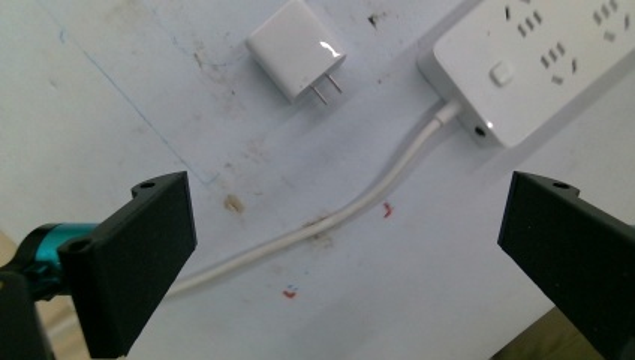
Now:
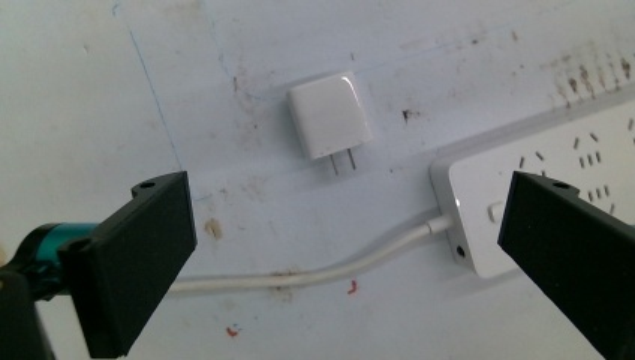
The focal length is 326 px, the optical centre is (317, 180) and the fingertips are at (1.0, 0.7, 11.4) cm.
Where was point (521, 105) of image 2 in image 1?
out of view
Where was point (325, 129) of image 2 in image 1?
[295, 61]
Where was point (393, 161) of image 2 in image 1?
[377, 71]
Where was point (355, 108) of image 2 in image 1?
[316, 28]
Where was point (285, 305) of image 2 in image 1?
[328, 250]
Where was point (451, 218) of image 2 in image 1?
[458, 102]
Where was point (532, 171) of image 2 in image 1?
[522, 18]
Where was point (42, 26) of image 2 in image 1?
[7, 79]
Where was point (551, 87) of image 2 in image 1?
out of view
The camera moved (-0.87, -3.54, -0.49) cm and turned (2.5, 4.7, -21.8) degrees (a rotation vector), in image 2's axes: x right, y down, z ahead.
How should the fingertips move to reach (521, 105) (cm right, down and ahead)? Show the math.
In image 1: out of view, so can't triangulate
Estimated depth ≈ 24.8 cm
Right of the camera ≈ 15.7 cm
Down from the camera ≈ -5.7 cm
From the fingertips = (right, down, depth) - fingertips = (15.7, -5.7, 24.8) - (1.0, 0.7, 11.4) = (14.7, -6.4, 13.4) cm
Between the fingers? no
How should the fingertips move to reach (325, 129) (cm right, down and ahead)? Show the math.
In image 1: (295, 61)
Lens distortion: small
With the camera's turn undone = (295, 61) rotated by (-2.5, -4.7, 21.8) degrees = (312, 72)
Disparity in y = 72 - 129 = -57 px
Pixels from centre = 72 - 180 = -108 px
Depth = (focal length · move down - pixels from centre · move ahead) / disparity = (326 · (-3.54) - (-108) · (-0.49)) / (-57) = (-1154.04 - 52.92) / (-57) = -1206.96 / (-57) = 21.2 cm
Right of the camera = (x - centre x) · depth / focal length = (325 - 317) · 21.2 / 326 = 0.5 cm
Down from the camera = (y - centre y) · depth / focal length = (129 - 180) · 21.2 / 326 = -3.3 cm
From the fingertips = (right, down, depth) - fingertips = (0.5, -3.3, 21.2) - (1.0, 0.7, 11.4) = (-0.5, -4.0, 9.8) cm
Between the fingers? no
